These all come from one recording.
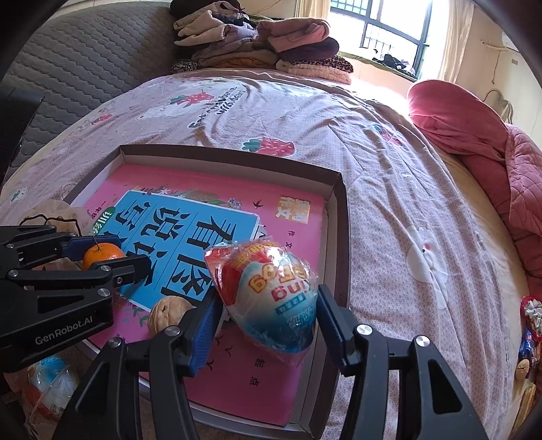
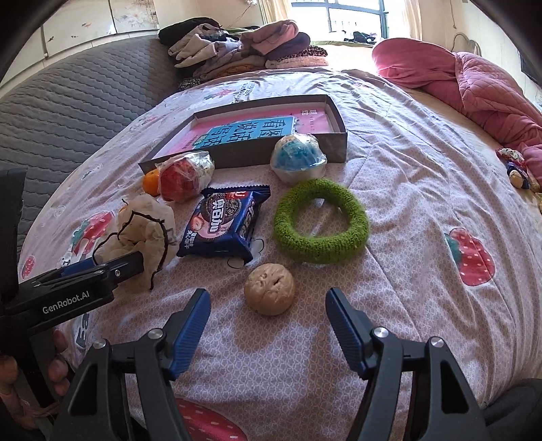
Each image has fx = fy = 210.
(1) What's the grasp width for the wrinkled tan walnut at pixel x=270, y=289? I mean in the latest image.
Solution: Around 3.2 centimeters, I'd say.
